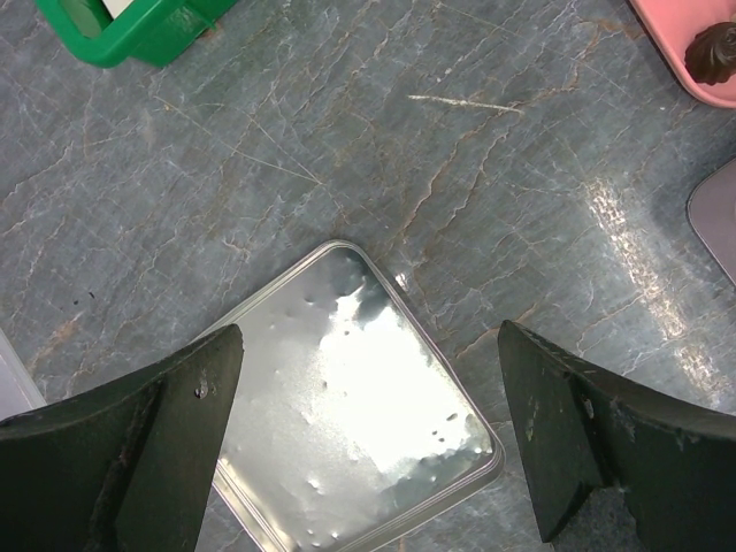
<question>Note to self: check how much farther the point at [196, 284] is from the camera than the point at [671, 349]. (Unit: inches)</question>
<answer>Roughly 1.7 inches.</answer>
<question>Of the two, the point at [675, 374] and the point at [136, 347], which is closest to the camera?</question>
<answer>The point at [675, 374].</answer>
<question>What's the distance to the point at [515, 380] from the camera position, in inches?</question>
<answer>Roughly 5.2 inches.</answer>
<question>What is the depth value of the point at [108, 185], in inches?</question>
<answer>Roughly 12.2 inches.</answer>
